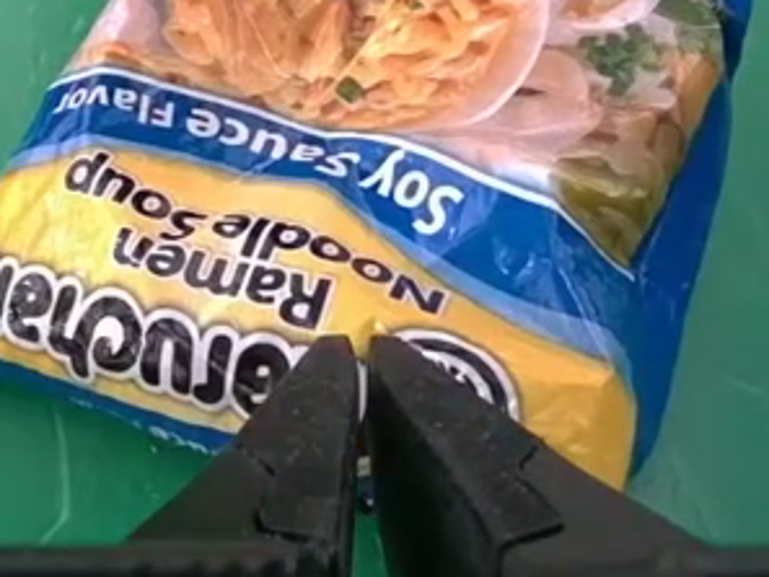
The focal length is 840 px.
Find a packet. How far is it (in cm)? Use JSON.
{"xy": [356, 148], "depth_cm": 14.0}
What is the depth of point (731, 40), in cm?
13.9
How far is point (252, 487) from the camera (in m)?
0.066
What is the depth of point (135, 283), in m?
0.134
